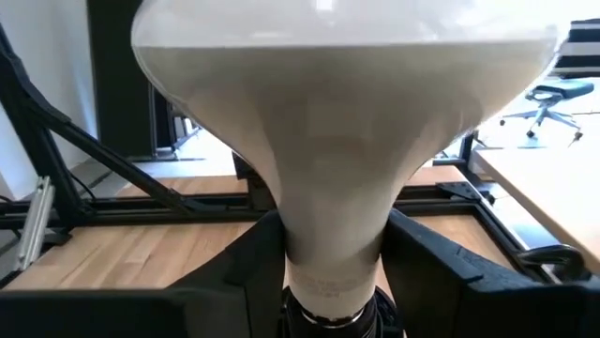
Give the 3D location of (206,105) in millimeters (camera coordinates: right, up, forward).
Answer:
(-20, 13, 63)

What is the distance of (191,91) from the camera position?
0.198 ft

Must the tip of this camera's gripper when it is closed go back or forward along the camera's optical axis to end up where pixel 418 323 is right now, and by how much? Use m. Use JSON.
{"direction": "back", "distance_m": 0.033}

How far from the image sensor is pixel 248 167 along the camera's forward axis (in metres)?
0.474

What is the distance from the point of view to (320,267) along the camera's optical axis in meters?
0.095

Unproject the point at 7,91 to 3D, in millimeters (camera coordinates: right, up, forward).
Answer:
(-440, 115, 446)

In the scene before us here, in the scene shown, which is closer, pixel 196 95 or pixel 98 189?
pixel 196 95

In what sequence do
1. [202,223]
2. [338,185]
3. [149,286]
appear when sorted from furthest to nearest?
[202,223] → [149,286] → [338,185]

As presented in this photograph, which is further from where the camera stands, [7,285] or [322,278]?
[7,285]

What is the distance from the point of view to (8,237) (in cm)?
52.0

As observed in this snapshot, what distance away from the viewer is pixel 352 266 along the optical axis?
0.313 ft

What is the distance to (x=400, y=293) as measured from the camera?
0.086m

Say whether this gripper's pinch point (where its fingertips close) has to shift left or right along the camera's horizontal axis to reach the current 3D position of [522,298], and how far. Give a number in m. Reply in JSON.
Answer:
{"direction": "right", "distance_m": 0.021}

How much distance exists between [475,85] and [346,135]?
26 mm

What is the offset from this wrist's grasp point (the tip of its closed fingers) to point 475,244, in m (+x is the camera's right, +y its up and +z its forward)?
(0.235, -0.089, 0.326)

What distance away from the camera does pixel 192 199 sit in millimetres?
551

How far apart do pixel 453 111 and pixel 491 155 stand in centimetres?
77.0

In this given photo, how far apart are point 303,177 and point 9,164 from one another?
268.5 centimetres

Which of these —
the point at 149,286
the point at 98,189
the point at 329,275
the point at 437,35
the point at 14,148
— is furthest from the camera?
the point at 14,148

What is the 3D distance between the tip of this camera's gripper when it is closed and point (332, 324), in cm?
3.9

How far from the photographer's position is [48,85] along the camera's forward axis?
228.4cm

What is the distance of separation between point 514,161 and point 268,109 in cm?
78.4

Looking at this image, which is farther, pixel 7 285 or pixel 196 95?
pixel 7 285

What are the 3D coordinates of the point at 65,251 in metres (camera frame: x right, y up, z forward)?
(-0.386, -0.130, 0.482)

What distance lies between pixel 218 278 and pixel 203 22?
0.160ft

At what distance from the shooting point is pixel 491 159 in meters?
0.693
